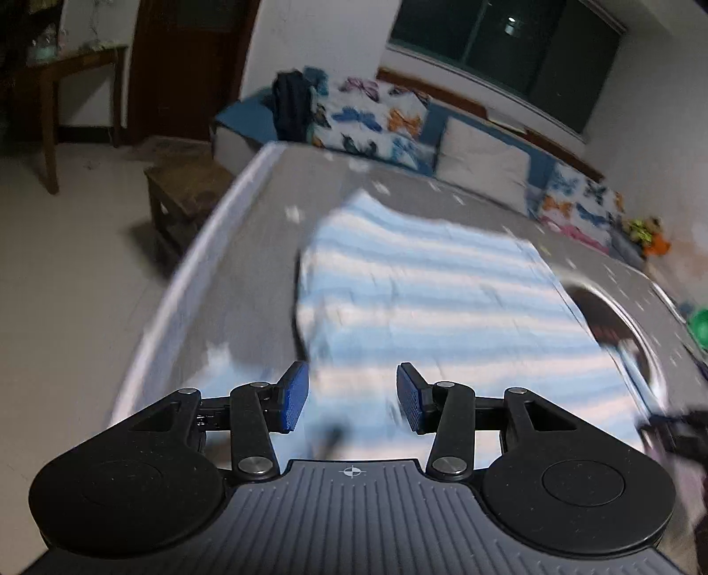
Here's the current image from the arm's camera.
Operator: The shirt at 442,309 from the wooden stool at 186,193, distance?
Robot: Just about 84.4 cm.
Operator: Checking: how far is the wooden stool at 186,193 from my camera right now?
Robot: It's roughly 85.3 cm from the lens.
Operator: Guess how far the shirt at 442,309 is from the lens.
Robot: Close to 32.2 cm.
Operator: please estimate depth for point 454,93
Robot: Depth: 192.9 cm.
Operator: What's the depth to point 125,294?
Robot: I'd say 100.8 cm.
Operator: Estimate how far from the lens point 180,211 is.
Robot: Point 180,211 sits about 81.4 cm away.
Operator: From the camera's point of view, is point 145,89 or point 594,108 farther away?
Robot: Point 594,108.
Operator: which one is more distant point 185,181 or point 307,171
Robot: Point 185,181, by depth.
